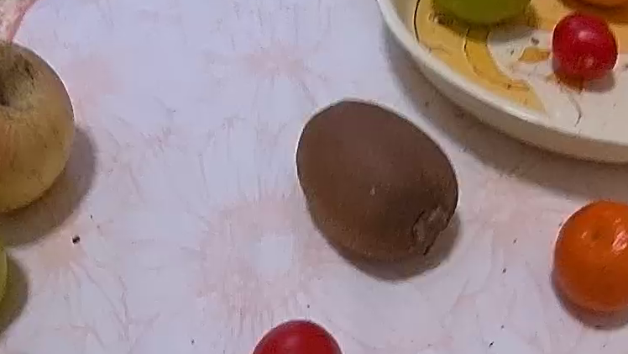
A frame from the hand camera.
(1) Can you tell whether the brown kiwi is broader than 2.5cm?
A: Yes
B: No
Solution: A
